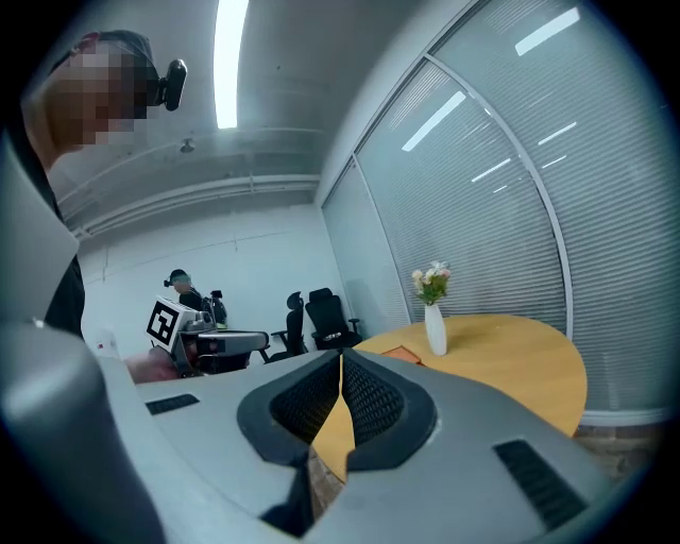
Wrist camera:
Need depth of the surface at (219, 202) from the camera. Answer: roughly 2118 millimeters
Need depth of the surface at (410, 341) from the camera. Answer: roughly 762 millimeters
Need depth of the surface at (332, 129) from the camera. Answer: roughly 1647 millimeters
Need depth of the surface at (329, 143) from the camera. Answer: roughly 1774 millimeters
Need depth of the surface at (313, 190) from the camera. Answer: roughly 2527 millimeters
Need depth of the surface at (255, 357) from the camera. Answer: roughly 1878 millimeters
